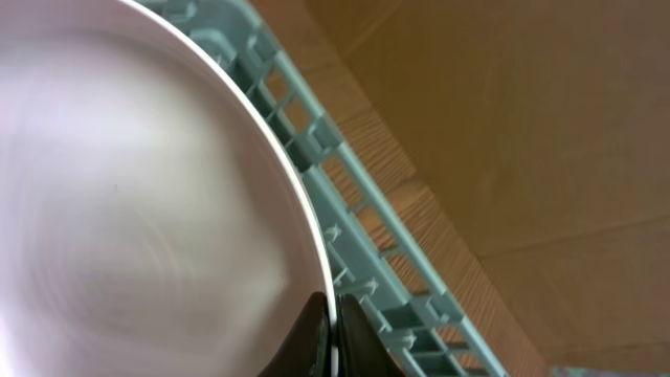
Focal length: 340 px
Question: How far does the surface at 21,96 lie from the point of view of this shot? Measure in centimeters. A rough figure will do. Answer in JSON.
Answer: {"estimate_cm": 13}

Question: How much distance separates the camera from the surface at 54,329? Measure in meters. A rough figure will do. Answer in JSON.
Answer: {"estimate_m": 0.14}

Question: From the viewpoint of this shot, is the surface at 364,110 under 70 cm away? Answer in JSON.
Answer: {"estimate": true}

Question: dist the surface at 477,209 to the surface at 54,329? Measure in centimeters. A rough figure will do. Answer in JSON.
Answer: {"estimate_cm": 49}

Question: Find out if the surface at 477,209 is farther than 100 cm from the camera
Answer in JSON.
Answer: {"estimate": false}

